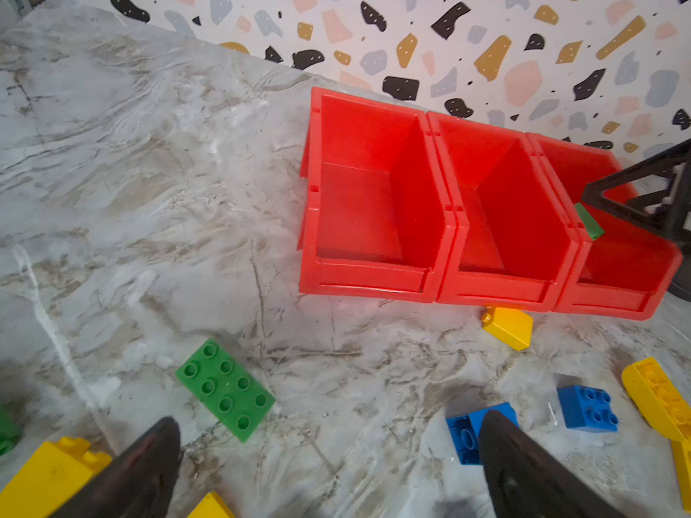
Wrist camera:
Answer with one object name: which is farther from the gripper's fingertips, the green brick @ [214, 377] or the blue lego @ [585, 403]? The blue lego.
Is the yellow brick @ [507, 324] positioned right of where the gripper is? Yes.
On the screen, which way vertically is the blue lego @ [585, 403] from the yellow brick @ [507, 324]? Up or down? Down.
Determine whether a 4 inches forward translation of the gripper leaves the fingertips short of the point level with the yellow brick @ [507, 324]. Yes.
